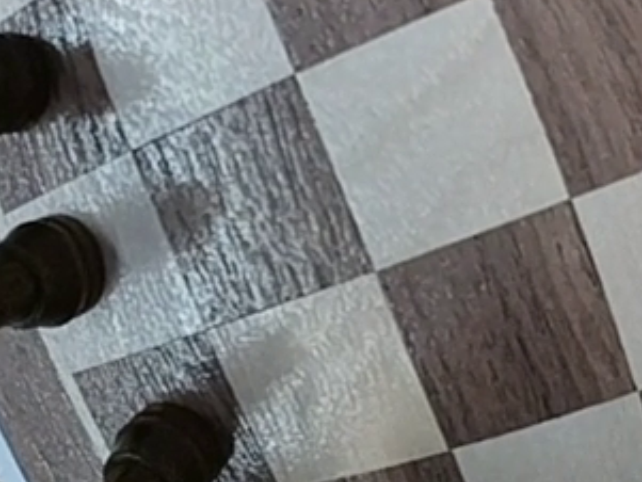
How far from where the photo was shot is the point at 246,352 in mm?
113

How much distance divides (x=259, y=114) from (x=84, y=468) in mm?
75

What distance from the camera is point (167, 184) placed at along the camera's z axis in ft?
0.364

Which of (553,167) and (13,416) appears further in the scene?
(13,416)

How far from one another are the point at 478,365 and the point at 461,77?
0.041 m

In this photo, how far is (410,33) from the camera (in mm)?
96

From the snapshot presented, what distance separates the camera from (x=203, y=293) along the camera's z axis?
113 millimetres

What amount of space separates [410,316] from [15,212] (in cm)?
7.0

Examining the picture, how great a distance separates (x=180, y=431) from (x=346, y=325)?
0.033 metres

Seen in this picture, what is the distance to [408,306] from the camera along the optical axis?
0.105 m

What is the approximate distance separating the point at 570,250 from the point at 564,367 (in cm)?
1.8

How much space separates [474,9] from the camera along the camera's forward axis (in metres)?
0.093

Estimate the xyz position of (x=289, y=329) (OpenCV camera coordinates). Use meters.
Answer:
(-0.005, 0.013, 0.111)

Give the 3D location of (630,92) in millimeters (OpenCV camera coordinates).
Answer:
(41, -20, 90)

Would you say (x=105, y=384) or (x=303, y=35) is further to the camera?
(x=105, y=384)

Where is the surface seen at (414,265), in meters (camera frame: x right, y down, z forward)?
(0.013, 0.004, 0.103)

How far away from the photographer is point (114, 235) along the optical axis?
11.5 cm

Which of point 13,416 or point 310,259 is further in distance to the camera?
point 13,416

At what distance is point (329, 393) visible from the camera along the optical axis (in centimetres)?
11.1

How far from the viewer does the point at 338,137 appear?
10.2cm
